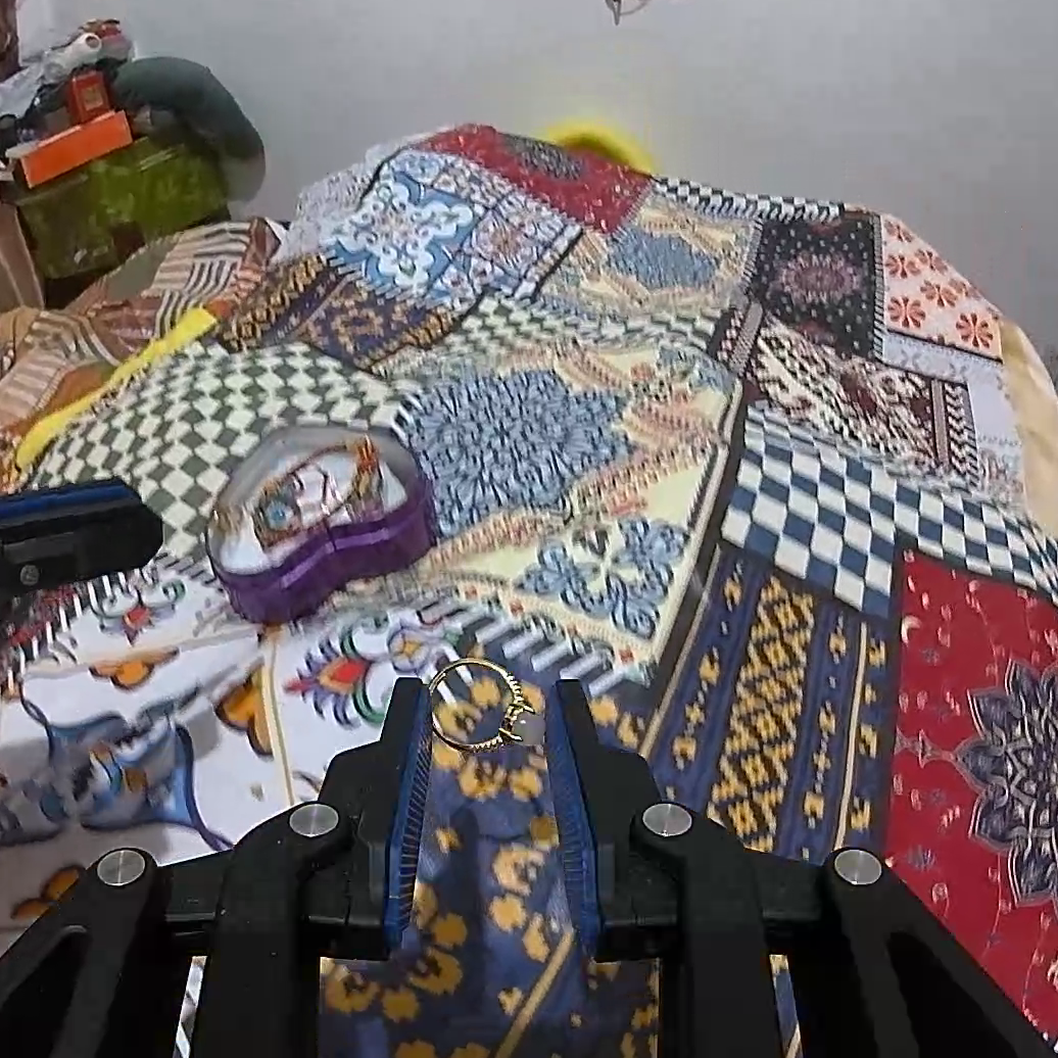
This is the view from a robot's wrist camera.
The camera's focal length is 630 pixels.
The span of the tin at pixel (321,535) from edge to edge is 3.9 inches.
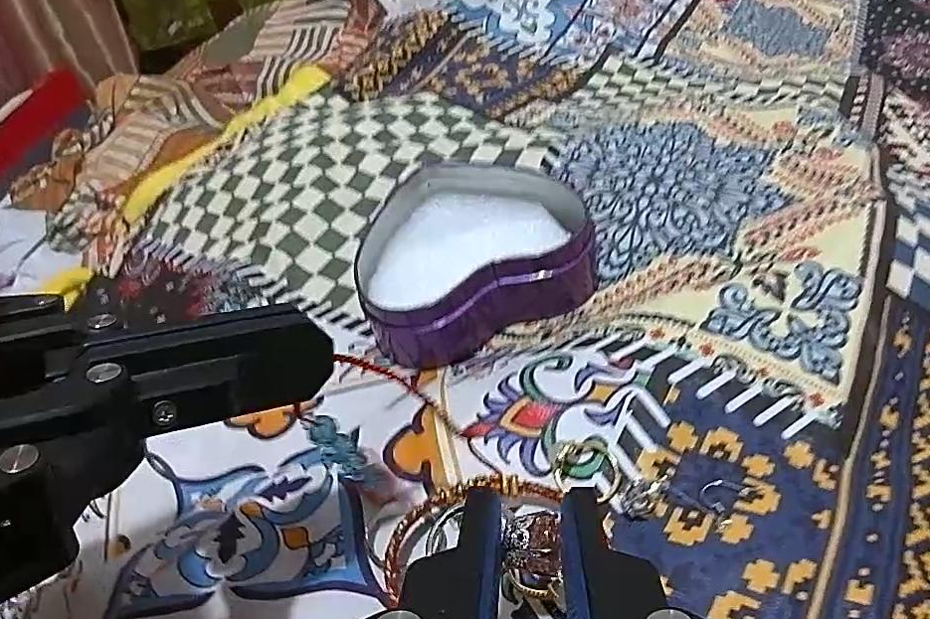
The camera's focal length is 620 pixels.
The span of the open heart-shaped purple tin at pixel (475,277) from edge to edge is 4.0 inches.
